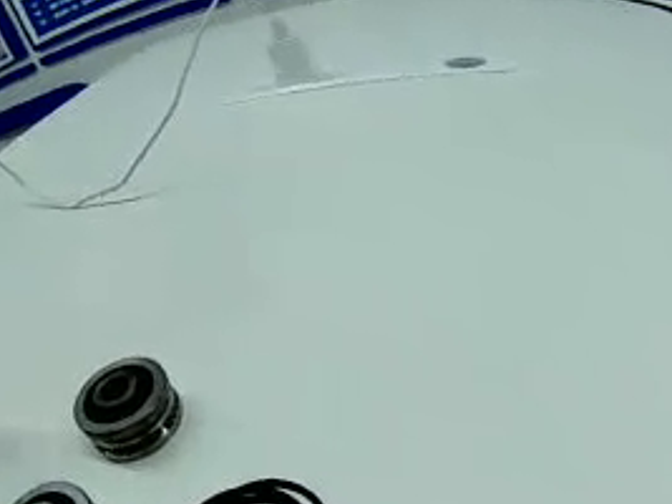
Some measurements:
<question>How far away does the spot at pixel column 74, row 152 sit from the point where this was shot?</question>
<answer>564 millimetres.</answer>
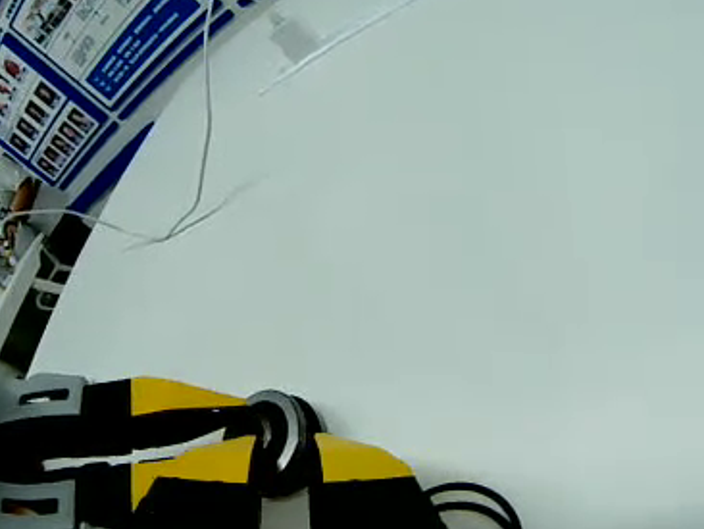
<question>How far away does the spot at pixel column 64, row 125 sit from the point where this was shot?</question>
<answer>2361 millimetres.</answer>
